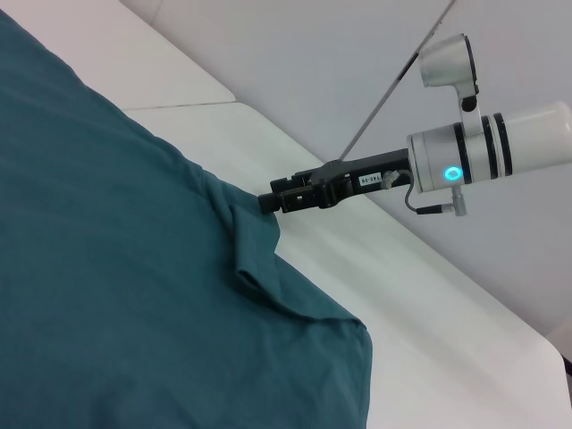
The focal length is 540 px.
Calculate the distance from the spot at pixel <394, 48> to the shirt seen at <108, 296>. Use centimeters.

Around 55.1 cm

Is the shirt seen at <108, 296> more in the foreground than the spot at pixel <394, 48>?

Yes

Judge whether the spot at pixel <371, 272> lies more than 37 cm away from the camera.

Yes

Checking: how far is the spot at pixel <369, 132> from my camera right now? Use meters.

Around 0.790 m

